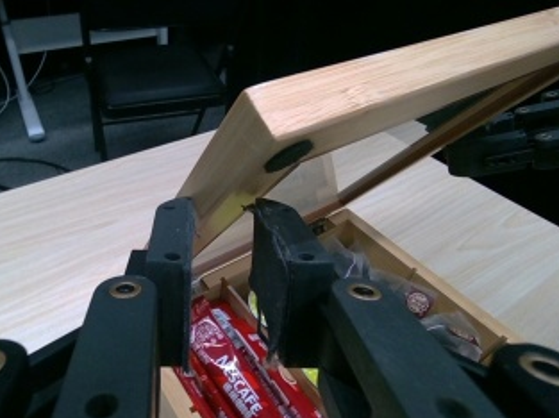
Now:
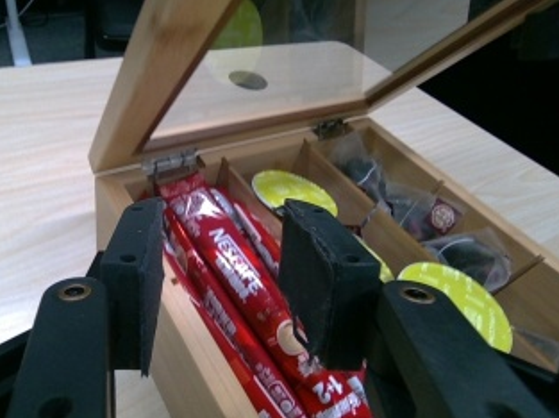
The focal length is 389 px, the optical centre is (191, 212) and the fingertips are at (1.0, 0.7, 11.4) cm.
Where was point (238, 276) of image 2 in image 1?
[242, 400]
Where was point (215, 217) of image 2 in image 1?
[219, 344]
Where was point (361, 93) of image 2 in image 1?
[335, 195]
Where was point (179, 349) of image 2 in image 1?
out of view
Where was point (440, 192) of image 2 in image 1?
[414, 278]
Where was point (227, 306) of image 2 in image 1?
out of view
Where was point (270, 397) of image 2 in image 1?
out of view
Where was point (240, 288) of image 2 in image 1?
[244, 410]
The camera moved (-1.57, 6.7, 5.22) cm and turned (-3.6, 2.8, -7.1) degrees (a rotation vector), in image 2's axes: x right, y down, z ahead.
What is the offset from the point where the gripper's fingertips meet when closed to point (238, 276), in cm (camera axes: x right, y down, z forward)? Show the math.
Same point in image 1: (242, 400)
Lens distortion: small
Without the rotation = (242, 400) rotated by (3.6, -2.8, 7.1) degrees = (200, 374)
Parallax in y = 374 - 276 = 98 px
Pixels from centre = 374 - 212 = 162 px
Depth = (focal length * move down - pixels from centre * move ahead) / parallax = (389 * 6.7 - 162 * 5.22) / 98 = (2606.3 - 845.64) / 98 = 1760.66 / 98 = 18.0 cm
Right of the camera = (x - centre x) * depth / focal length = (238 - 191) * 18.0 / 389 = 2.2 cm
Down from the camera = (y - centre y) * depth / focal length = (276 - 212) * 18.0 / 389 = 3.0 cm
From the fingertips = (right, down, depth) - fingertips = (2.2, 3.0, 18.0) - (1.0, 0.7, 11.4) = (1.2, 2.3, 6.6) cm
Would closing now pinch that exact spot? no
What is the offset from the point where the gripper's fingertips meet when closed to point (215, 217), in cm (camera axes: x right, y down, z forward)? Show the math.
Same point in image 1: (219, 344)
Lens distortion: small
Without the rotation = (219, 344) rotated by (3.6, -2.8, 7.1) degrees = (185, 318)
Parallax in y = 318 - 217 = 101 px
Pixels from centre = 318 - 212 = 106 px
Depth = (focal length * move down - pixels from centre * move ahead) / parallax = (389 * 6.7 - 106 * 5.22) / 101 = (2606.3 - 553.32) / 101 = 2052.98 / 101 = 20.3 cm
Right of the camera = (x - centre x) * depth / focal length = (215 - 191) * 20.3 / 389 = 1.3 cm
Down from the camera = (y - centre y) * depth / focal length = (217 - 212) * 20.3 / 389 = 0.3 cm
From the fingertips = (right, down, depth) - fingertips = (1.3, 0.3, 20.3) - (1.0, 0.7, 11.4) = (0.3, -0.4, 8.9) cm
Would closing now pinch that exact spot? no
